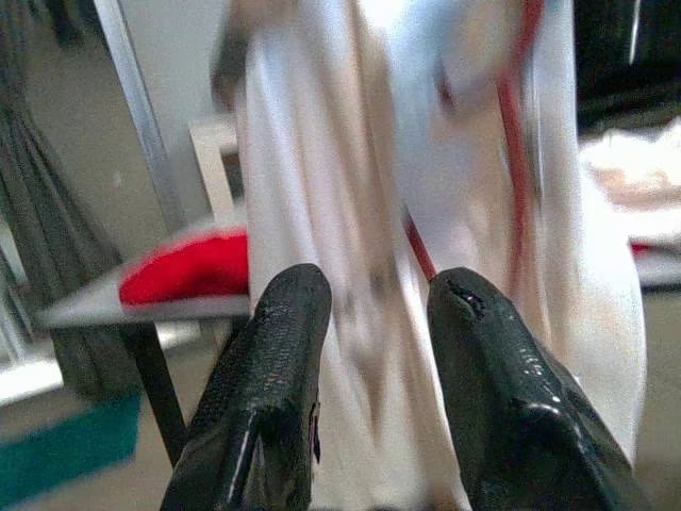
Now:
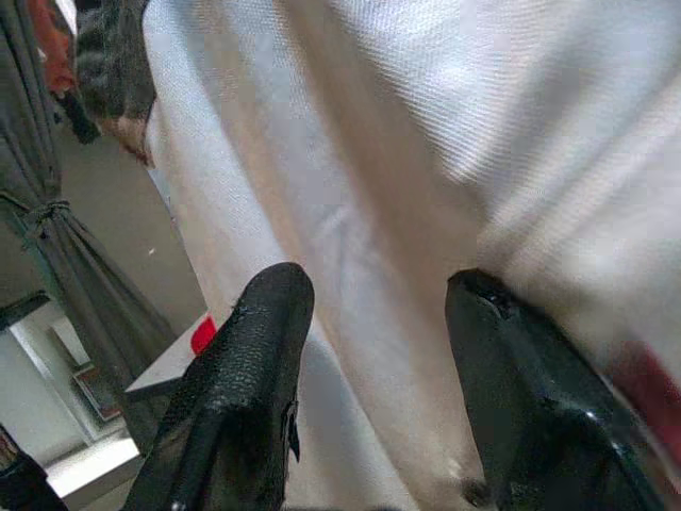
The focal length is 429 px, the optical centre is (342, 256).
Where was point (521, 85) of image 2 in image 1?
moved
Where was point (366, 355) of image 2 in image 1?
hidden
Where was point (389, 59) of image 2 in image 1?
moved
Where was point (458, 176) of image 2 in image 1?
moved
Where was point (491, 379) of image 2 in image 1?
on the gripper
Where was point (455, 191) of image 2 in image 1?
moved
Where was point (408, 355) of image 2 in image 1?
hidden
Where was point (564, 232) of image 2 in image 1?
moved
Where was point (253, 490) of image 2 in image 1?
on the gripper
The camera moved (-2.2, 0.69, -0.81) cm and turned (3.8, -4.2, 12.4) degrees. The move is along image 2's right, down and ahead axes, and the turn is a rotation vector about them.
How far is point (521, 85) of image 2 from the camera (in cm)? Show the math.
Same point in image 1: it moved, so can't triangulate
Estimated depth ≈ 6.7 cm
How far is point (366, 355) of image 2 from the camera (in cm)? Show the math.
Same point in image 1: hidden, so can't triangulate
Estimated depth ≈ 13.1 cm
